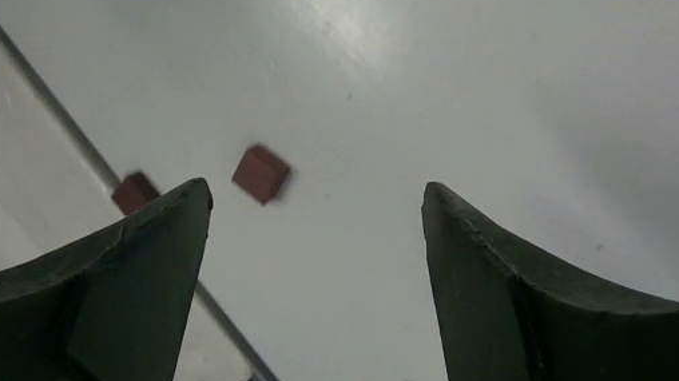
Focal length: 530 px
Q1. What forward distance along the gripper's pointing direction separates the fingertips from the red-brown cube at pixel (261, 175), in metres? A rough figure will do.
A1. 0.12 metres

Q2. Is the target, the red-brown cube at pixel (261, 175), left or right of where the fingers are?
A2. left

